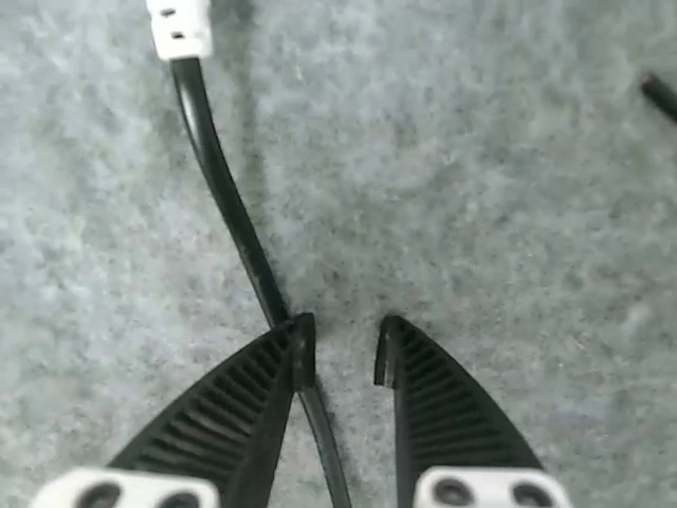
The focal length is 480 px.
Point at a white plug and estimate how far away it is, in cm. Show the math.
Pixel: (180, 21)
Edges: (152, 30), (209, 26)
Size in pixels = √((209 - 152)² + (30 - 26)²) = 57 px
Actual size ≈ 1.1 cm
Depth = focal length · actual size / size in pixels = 480 · 1.1 / 57 = 9.3 cm
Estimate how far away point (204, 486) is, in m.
0.073
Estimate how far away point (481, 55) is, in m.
0.096
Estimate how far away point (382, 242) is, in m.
0.112
